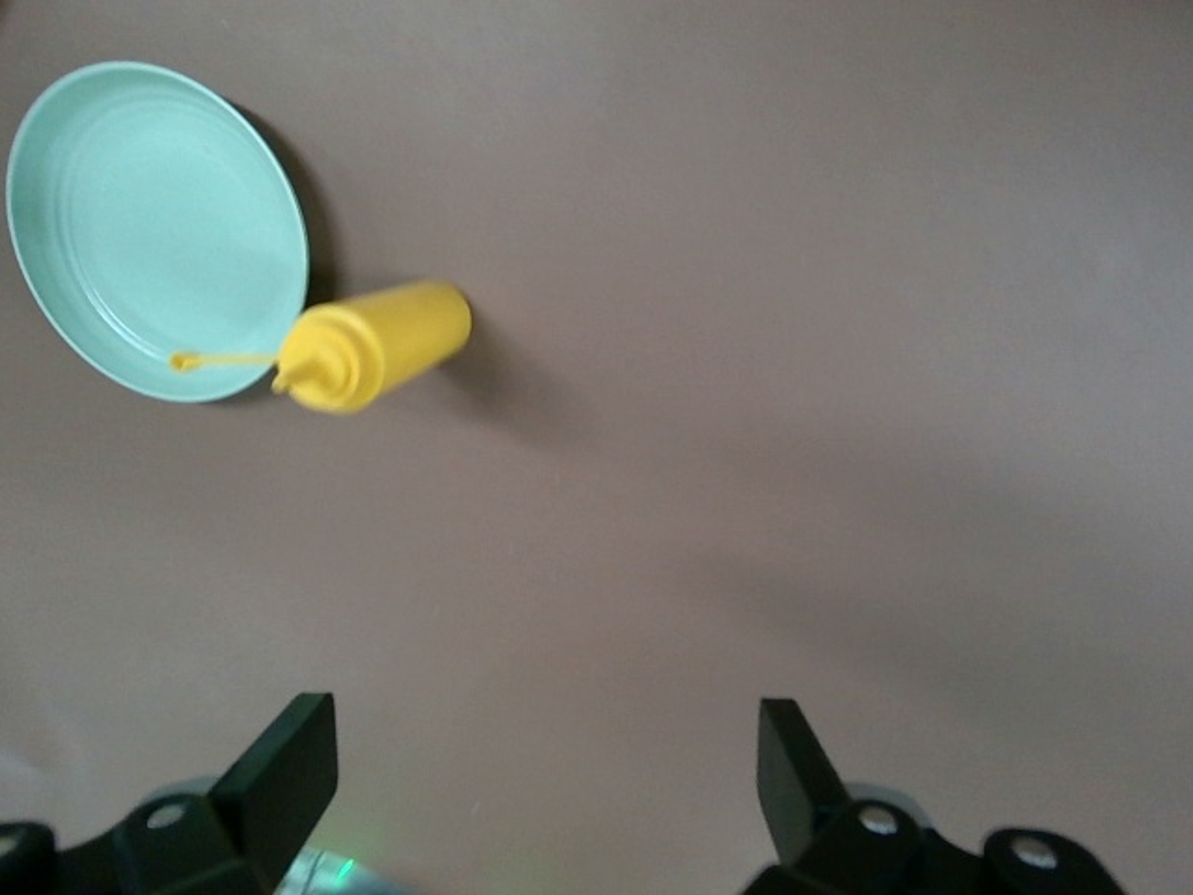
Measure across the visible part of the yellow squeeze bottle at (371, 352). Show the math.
True span ≈ 4.8 cm
Opposite edges: (359, 298), (381, 394)
Span in pixels = √((381 - 359)² + (394 - 298)²) = 98 px
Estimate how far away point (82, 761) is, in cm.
62.6
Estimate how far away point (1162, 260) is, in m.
0.382
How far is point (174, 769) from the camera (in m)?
0.613
